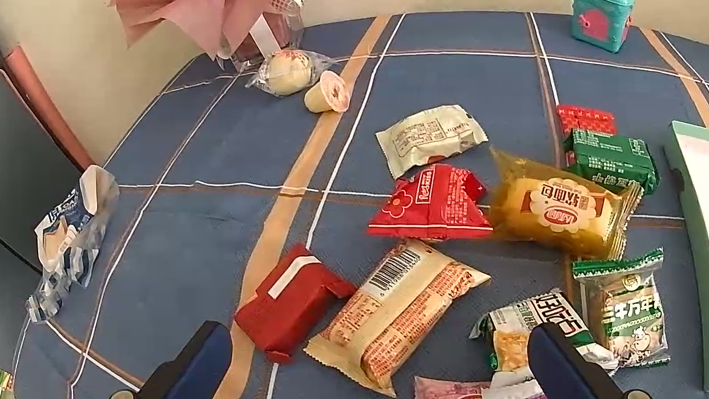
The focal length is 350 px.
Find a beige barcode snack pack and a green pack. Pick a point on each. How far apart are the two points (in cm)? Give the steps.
Beige barcode snack pack: pixel (383, 322), depth ≈ 18.4 cm
Green pack: pixel (608, 160), depth ≈ 20.8 cm
Offset in the image plane ≈ 18.9 cm
Depth offset = 20.8 − 18.4 = 2.4 cm
Total distance = √(offset in the image plane² + depth offset²) = √(18.9² + 2.4²) = 19.1 cm
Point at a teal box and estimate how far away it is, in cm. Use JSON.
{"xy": [602, 5], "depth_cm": 30.5}
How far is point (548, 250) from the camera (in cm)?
22.2
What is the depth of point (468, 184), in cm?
23.3
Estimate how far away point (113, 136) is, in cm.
96.7
